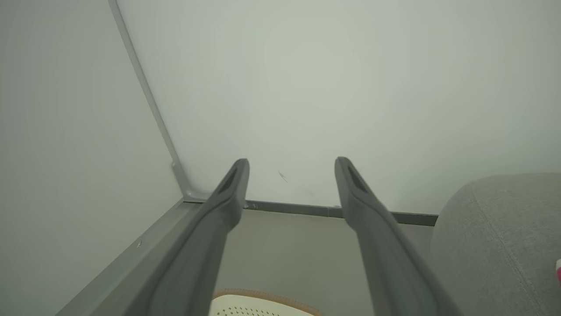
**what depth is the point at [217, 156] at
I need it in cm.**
That's 92.3 centimetres.

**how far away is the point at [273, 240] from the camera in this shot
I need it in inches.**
Somewhere near 32.8 inches.

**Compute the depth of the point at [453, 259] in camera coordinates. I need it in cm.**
About 36.8 centimetres from the camera.

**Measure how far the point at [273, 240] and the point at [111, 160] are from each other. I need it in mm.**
They're about 644 millimetres apart.

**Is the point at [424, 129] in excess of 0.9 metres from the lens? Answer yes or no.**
no

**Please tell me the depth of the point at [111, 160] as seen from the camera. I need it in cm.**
Maybe 74.3 centimetres.

